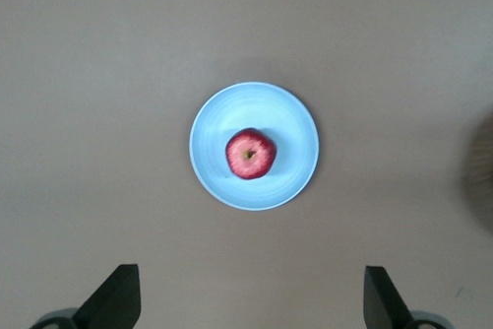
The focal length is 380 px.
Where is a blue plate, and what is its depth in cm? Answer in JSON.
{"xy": [260, 105], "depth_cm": 59.6}
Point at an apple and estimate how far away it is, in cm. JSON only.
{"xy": [251, 152], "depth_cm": 53.0}
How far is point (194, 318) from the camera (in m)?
0.659
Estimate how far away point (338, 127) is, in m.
0.599
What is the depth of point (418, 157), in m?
0.597
